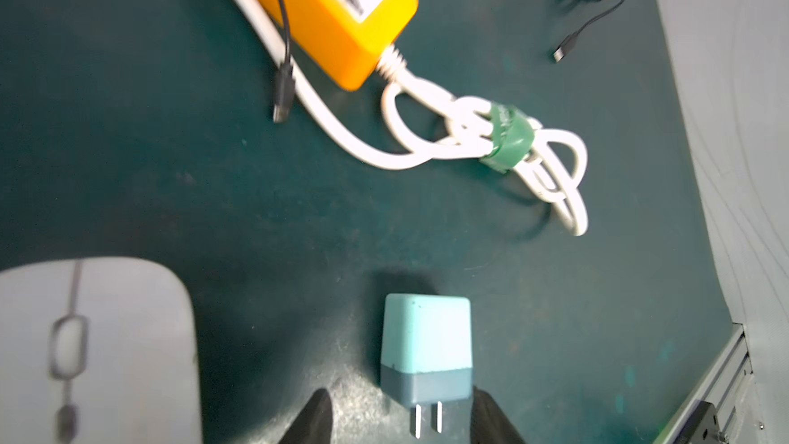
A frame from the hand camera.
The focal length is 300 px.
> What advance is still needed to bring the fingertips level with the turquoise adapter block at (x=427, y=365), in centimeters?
3.4 cm
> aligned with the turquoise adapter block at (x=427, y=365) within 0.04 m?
Yep
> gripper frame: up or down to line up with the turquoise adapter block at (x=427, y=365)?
Down
